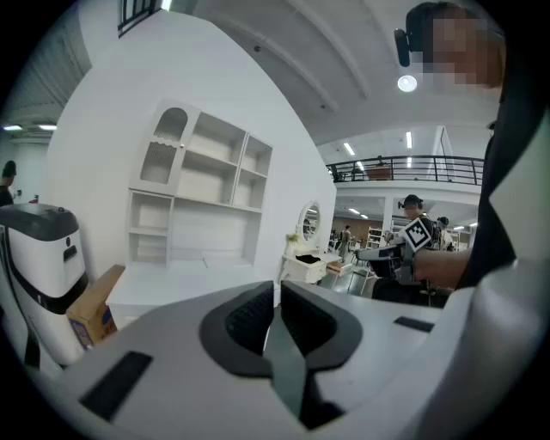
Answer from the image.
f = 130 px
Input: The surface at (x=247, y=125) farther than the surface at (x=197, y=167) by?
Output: I'd say 21 centimetres.
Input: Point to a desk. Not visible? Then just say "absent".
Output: (x=190, y=279)
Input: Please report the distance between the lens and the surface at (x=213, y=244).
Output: About 111 centimetres.
